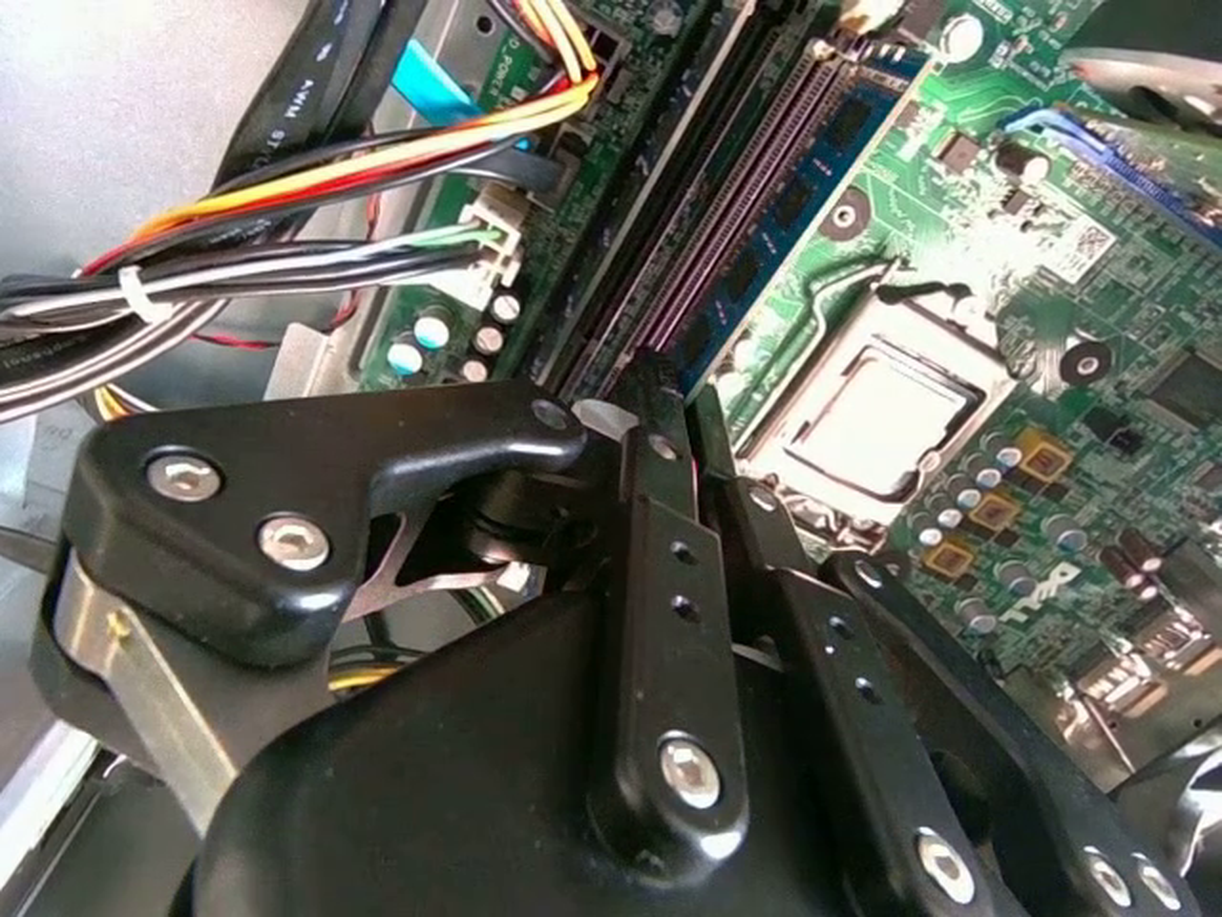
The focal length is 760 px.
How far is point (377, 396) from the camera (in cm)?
10.0
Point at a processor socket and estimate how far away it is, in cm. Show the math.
Location: (905, 386)
Opposite edges: (810, 495), (955, 325)
Size in pixels = sqrt((955 - 810)**2 + (495 - 325)**2) = 223 px
Actual size ~ 5.5 cm
Depth = focal length * actual size / size in pixels = 760 * 5.5 / 223 = 18.7 cm
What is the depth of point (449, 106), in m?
0.12
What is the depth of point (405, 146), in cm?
11.3
